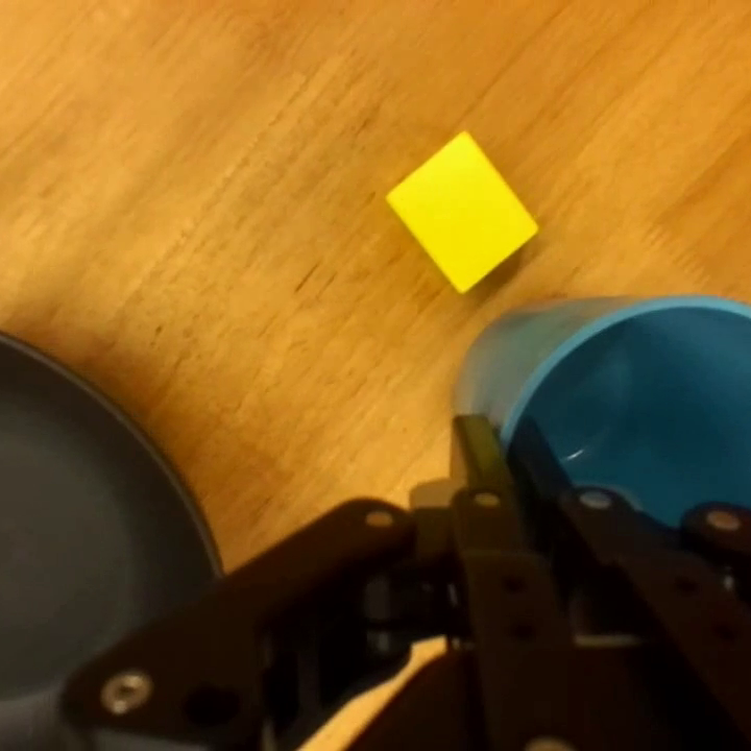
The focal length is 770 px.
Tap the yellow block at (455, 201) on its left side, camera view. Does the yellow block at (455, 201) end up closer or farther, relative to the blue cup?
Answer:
closer
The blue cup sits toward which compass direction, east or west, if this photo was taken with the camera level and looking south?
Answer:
west
